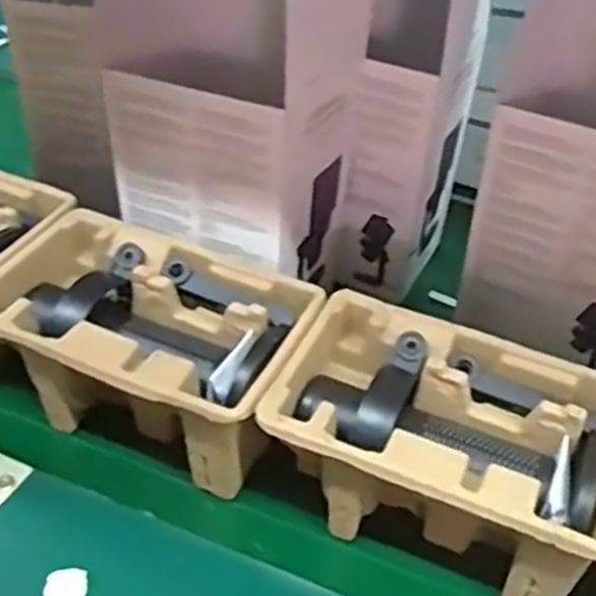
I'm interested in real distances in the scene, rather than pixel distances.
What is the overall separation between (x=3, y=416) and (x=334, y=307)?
26.1cm

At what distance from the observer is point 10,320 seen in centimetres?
55.0

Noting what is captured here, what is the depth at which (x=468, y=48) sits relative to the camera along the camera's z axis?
2.112ft

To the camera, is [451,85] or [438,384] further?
[451,85]

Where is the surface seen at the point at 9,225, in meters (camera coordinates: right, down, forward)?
(-0.233, -0.059, 0.649)

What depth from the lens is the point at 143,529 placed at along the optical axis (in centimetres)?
55.1

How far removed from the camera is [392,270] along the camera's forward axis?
0.73 m

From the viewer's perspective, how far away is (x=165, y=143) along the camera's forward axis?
0.60 metres

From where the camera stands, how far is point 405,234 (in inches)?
27.69

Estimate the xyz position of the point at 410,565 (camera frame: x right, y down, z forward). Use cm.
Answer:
(7.8, 18.5, 54.3)

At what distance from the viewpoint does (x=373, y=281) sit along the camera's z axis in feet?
2.45

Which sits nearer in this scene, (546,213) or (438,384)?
(438,384)

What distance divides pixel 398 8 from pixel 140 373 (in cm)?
38.9

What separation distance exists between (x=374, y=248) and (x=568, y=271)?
178mm

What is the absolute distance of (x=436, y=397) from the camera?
0.54 metres

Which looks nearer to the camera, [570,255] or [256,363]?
[256,363]

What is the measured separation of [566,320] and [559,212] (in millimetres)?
97

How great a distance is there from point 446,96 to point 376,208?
120mm

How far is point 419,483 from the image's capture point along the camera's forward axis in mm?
467

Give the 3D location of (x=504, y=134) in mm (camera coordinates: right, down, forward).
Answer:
(155, -123, 591)

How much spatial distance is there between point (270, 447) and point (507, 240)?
25.0cm
